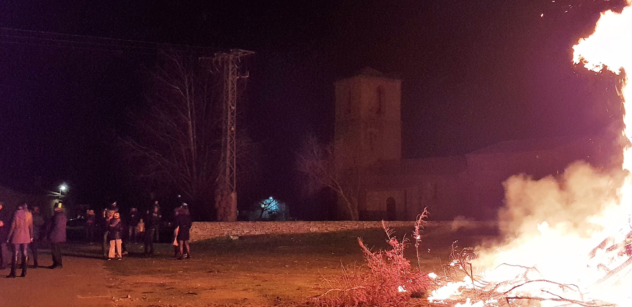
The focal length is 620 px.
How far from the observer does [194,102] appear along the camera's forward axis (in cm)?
3441

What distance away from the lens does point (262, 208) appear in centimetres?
5098

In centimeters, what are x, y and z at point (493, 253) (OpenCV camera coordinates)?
(351, 198, 1232)

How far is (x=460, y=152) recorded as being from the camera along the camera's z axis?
5627 cm

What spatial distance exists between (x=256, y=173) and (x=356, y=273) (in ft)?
88.6

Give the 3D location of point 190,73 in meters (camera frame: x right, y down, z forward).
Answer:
(-6.85, -4.38, 34.06)

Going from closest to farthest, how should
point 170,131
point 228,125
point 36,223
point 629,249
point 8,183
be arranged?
point 629,249 < point 36,223 < point 228,125 < point 170,131 < point 8,183

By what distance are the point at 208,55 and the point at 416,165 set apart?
82.8 feet

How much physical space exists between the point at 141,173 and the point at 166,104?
4.02 metres

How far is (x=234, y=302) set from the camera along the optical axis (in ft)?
34.2

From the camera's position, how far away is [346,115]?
175 ft

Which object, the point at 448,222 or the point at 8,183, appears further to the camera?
the point at 8,183

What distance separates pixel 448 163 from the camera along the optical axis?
45.7 m

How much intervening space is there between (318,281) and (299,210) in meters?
39.2

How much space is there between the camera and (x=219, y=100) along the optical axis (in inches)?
1344

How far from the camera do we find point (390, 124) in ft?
174

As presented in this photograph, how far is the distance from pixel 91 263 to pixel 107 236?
1727 millimetres

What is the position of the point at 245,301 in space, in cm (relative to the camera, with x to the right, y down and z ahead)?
(-117, 248, 1050)

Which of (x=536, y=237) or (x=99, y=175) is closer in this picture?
(x=536, y=237)

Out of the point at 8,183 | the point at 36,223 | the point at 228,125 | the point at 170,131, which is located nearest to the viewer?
the point at 36,223

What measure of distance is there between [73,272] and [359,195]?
113ft

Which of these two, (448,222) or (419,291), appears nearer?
(419,291)

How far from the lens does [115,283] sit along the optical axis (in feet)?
42.2
